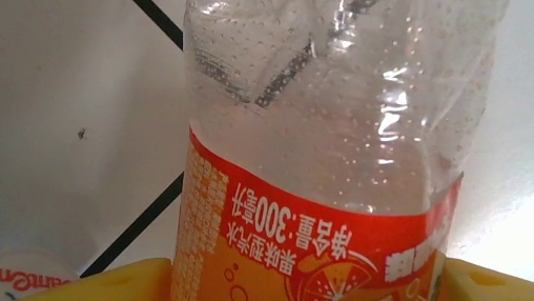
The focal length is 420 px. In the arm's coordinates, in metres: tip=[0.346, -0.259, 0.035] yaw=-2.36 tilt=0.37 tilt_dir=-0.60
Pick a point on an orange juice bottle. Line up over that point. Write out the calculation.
Orange juice bottle: pixel (300, 287)
Spot straight below the gripper: (300, 279)
Error right in the image ≈ 0.001 m
Error up in the image ≈ 0.010 m
Image right, in the arm's axes = (cos(yaw), sin(yaw)) = (cos(-2.36), sin(-2.36)) = (-0.710, -0.704)
Image up, in the arm's axes = (-sin(yaw), cos(yaw)) = (0.704, -0.710)
Move = error right * image right + error up * image up = 0.001 * (-0.710, -0.704) + 0.010 * (0.704, -0.710) = (0.006, -0.008) m
Target = tip + move = (0.346, -0.259) + (0.006, -0.008) = (0.352, -0.267) m
Distance to move = sqrt(0.006^2 + (-0.008)^2) = 0.010 m
Already lined up (within 0.02 m)? 0.010 < 0.02, so yes
